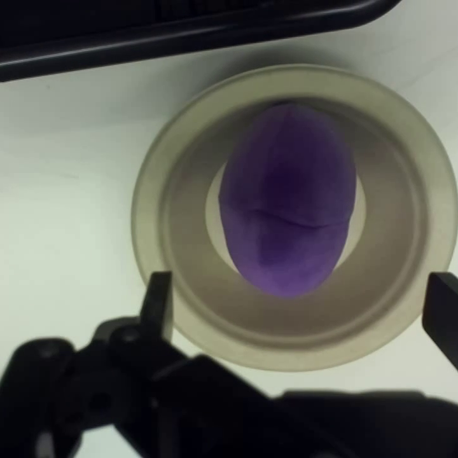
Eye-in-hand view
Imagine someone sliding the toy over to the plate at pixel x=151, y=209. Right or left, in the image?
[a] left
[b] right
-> a
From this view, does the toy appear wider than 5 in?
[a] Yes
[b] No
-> b
